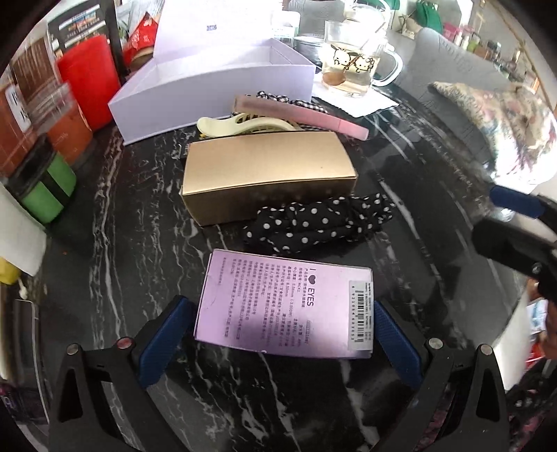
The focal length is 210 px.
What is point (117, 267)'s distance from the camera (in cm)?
11.9

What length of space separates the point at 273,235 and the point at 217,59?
0.378 m

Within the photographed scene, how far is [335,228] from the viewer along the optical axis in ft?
0.385

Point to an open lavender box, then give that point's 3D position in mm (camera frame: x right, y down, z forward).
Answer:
(209, 87), at (-66, -144, 164)

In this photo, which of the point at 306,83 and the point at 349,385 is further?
the point at 306,83

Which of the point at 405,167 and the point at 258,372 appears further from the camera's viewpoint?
the point at 405,167

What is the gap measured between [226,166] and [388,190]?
132 millimetres

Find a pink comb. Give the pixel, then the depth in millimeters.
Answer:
(299, 113), 147 millimeters

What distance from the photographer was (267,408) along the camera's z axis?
0.086m

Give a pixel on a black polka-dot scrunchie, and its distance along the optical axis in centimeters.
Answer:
(313, 223), 11.3 centimeters

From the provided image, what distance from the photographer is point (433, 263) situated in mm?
130

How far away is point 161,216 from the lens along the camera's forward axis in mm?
140

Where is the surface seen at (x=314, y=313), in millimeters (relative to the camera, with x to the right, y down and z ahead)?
(18, 38, 99)

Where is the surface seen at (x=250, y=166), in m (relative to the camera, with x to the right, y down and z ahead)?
(-0.015, -0.038, 0.113)

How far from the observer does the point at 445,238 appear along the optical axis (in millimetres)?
141

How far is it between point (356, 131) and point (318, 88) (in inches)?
5.04

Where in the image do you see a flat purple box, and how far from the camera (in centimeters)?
[285, 304], 10.1 centimeters

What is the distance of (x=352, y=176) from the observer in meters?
0.114

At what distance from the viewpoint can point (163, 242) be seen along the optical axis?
13.1 centimetres

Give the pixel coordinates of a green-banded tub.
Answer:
(45,184)

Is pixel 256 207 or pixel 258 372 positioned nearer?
pixel 258 372

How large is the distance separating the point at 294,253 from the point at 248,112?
102 mm

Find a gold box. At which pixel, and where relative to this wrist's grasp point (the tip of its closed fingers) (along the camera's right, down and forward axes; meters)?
(268,177), offset (-0.004, -0.065, -0.021)
